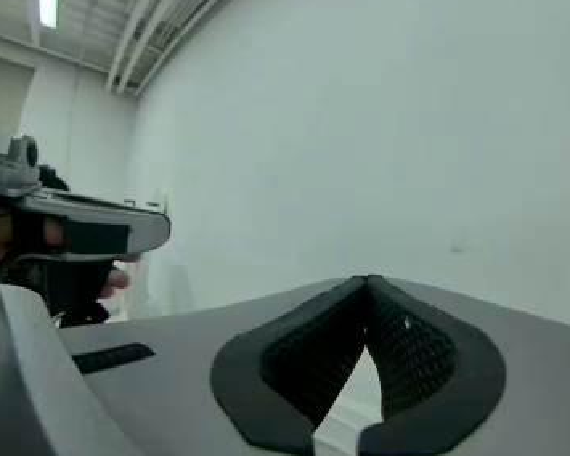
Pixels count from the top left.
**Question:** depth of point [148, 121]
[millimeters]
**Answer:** 2141 millimeters

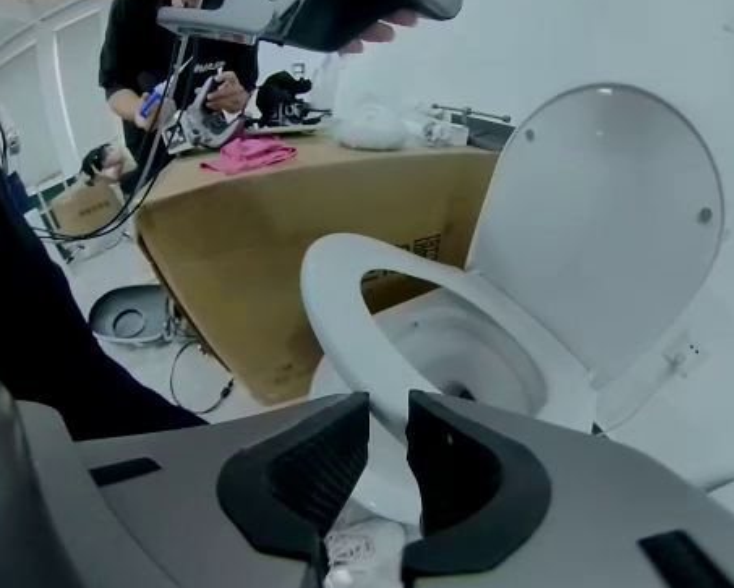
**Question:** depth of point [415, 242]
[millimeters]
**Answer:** 518 millimeters

